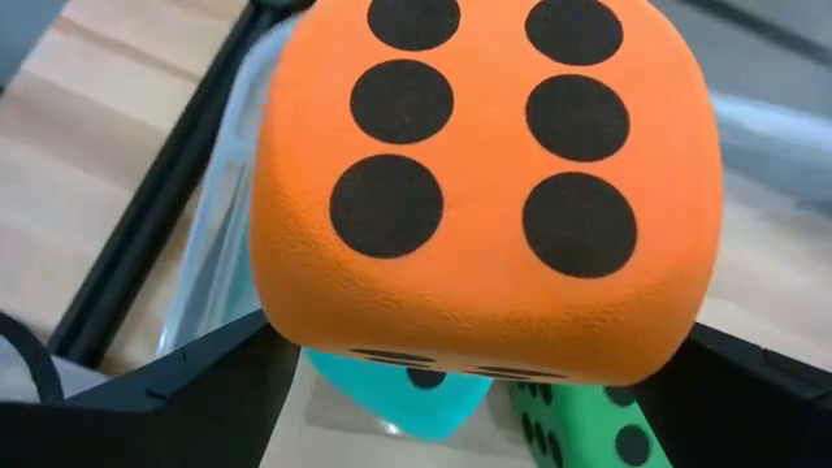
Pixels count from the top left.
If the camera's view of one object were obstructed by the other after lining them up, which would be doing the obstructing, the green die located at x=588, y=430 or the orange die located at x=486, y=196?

the orange die

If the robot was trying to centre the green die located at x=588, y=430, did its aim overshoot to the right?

no

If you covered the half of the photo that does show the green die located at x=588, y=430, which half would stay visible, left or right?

left

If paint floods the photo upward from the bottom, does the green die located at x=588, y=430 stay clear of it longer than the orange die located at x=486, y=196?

no

